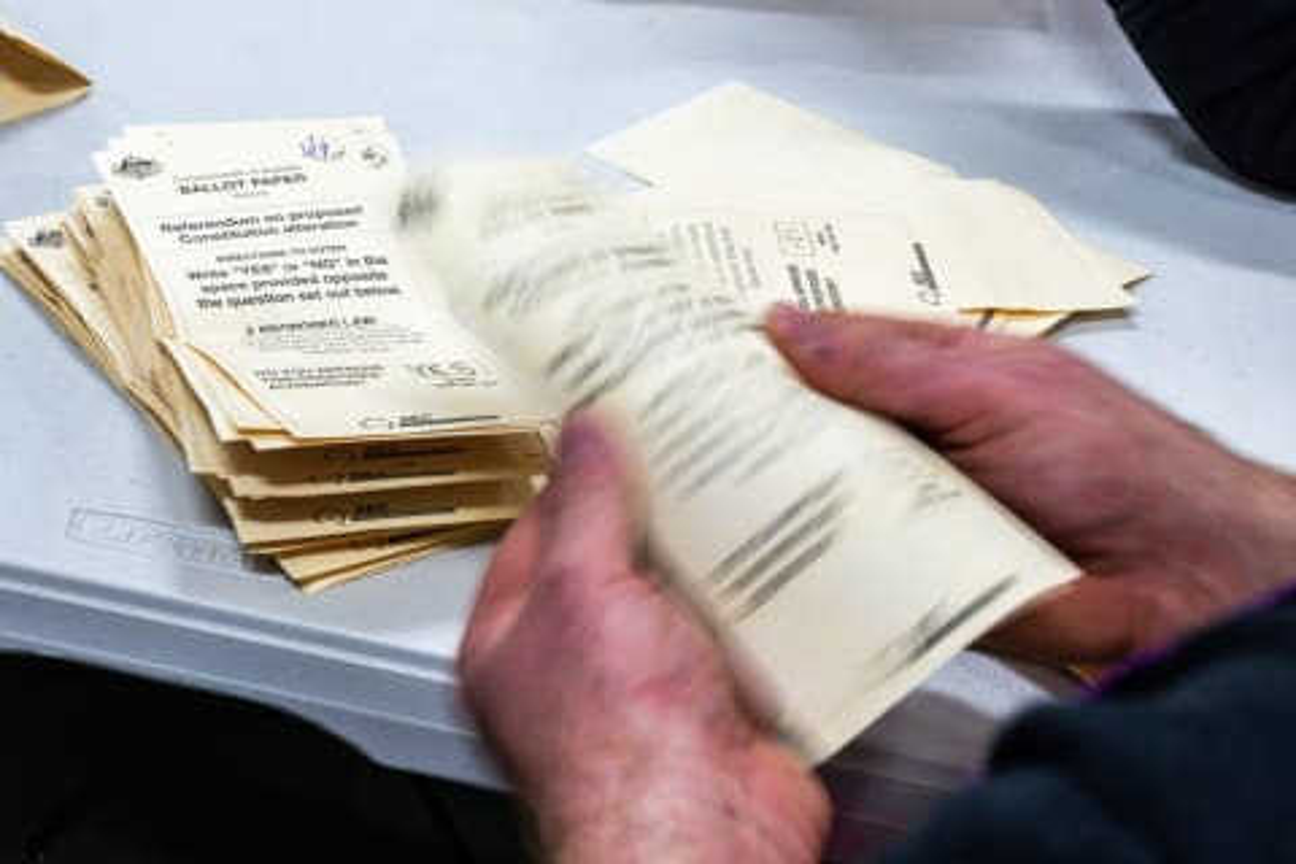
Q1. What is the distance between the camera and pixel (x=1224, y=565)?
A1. roughly 71.4 cm

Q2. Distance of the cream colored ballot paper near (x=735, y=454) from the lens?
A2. roughly 63.9 cm

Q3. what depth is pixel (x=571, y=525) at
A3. roughly 64.2 cm

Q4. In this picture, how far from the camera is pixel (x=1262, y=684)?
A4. roughly 46.9 cm

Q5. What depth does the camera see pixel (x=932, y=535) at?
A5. roughly 63.9 cm

